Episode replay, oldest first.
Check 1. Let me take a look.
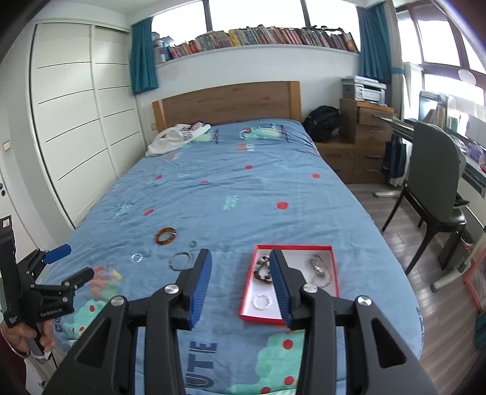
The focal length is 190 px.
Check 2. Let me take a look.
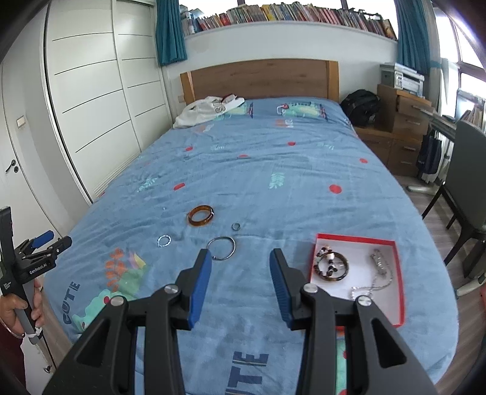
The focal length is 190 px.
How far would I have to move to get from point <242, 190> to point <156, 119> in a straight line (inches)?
roughly 65 inches
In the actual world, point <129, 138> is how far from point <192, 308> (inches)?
roughly 67 inches
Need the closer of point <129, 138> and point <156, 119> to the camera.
point <129, 138>
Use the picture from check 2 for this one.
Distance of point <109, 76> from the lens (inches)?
roughly 36 inches
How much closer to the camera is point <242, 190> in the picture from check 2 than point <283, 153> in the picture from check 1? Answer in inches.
21 inches
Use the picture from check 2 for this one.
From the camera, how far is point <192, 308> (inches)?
roughly 3 inches
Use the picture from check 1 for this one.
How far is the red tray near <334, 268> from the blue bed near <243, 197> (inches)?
roughly 18 inches
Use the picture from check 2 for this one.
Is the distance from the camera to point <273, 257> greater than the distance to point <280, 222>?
nope
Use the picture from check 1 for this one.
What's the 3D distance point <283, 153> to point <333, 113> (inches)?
roughly 35 inches
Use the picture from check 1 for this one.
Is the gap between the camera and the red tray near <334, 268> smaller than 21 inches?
yep
